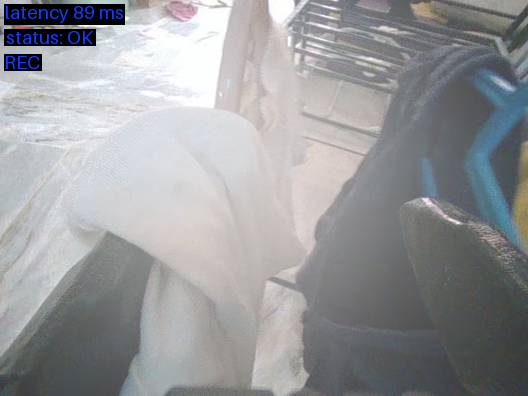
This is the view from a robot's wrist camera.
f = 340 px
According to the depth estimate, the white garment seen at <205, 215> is 8.4 cm from the camera.
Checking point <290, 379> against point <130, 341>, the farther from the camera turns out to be point <290, 379>.
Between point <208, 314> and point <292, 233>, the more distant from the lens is point <292, 233>.
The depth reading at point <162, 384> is 6.5 cm.
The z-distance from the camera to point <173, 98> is 135.7 cm.
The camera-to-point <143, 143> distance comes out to 9.2 cm.
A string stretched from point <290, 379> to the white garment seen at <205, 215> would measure 74.1 cm.
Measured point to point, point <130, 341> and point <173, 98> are 140.1 cm apart.
